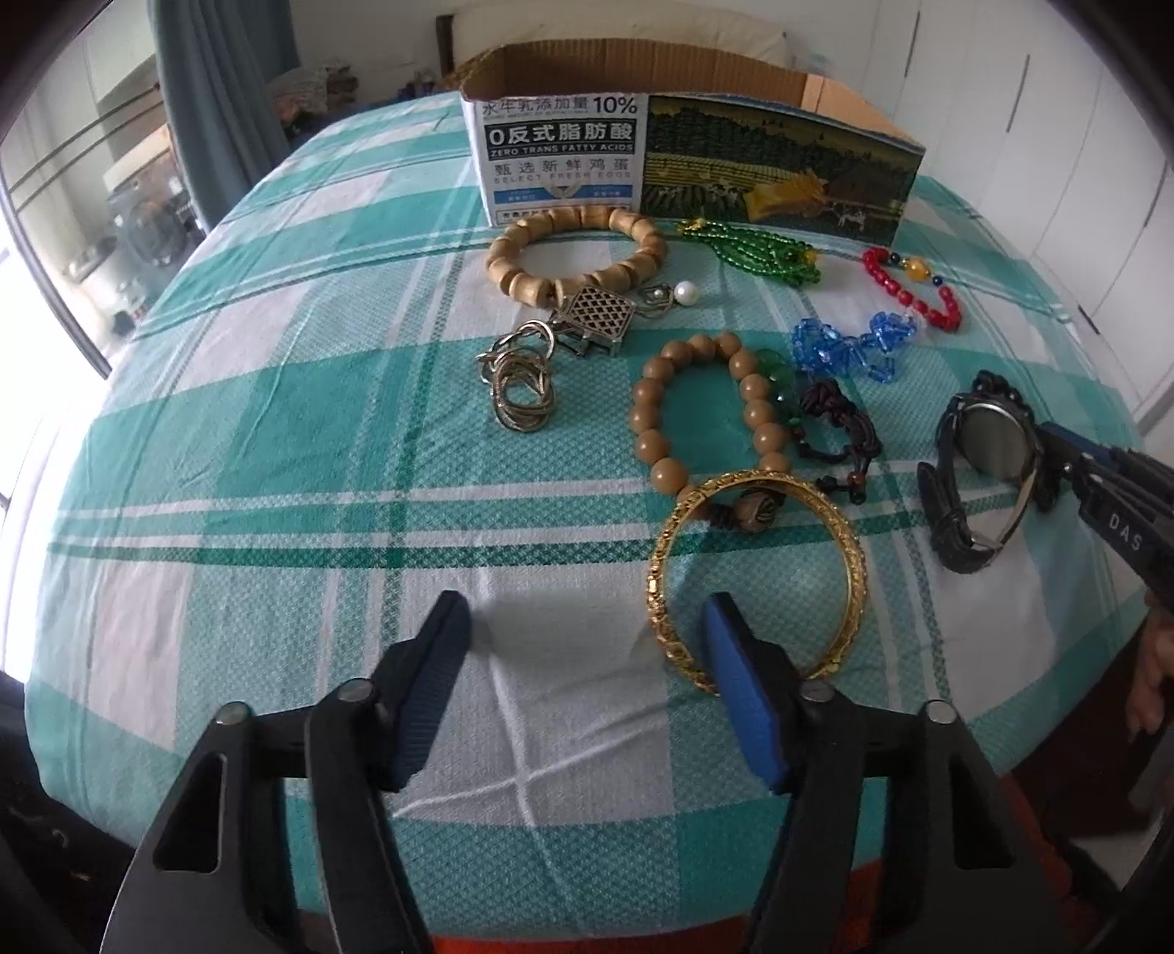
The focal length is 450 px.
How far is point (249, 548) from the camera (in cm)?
13.0
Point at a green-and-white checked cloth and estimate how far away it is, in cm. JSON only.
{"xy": [295, 461], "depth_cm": 14.8}
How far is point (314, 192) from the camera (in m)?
0.291
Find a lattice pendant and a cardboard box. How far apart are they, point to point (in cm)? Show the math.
Lattice pendant: pixel (596, 316), depth ~ 16.6 cm
Cardboard box: pixel (670, 130), depth ~ 17.6 cm
Difference across the image ~ 12.2 cm
Depth difference = 17.6 - 16.6 = 1.0 cm
Total distance = sqrt(difference across the image**2 + depth difference**2) = sqrt(12.2**2 + 1.0**2) = 12.2 cm
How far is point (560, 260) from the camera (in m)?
0.205
